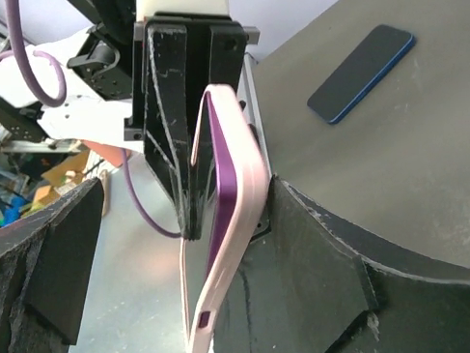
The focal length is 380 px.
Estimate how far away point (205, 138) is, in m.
0.209
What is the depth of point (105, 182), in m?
0.907
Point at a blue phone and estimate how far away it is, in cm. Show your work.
Location: (381, 49)
Edges: (318, 114), (400, 30)
Span in pixels = √((400 − 318)² + (114 − 30)²) = 117 px
Physical span ≈ 14.6 cm
Distance = focal length × physical span / span in pixels = 380 × 14.6 / 117 = 47.4 cm
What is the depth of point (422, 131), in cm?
39.1
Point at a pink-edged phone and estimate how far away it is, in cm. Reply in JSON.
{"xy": [237, 141], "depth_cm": 14.6}
